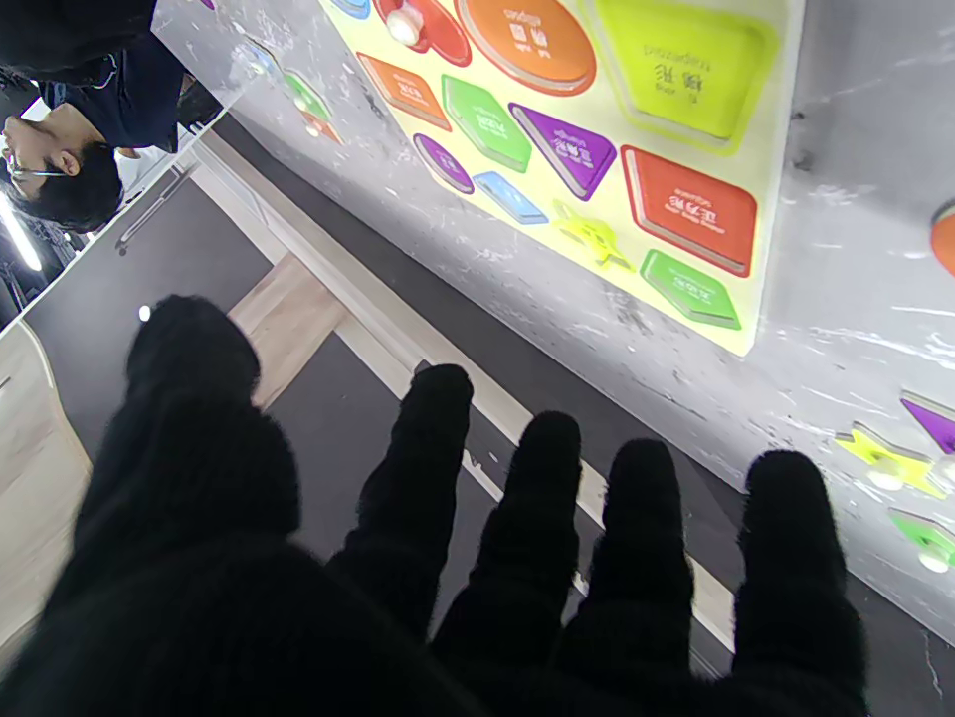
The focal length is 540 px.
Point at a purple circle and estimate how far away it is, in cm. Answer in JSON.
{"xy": [437, 157], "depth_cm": 30.1}
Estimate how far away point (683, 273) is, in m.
0.218
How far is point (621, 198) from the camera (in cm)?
20.7
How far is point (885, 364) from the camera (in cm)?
17.7
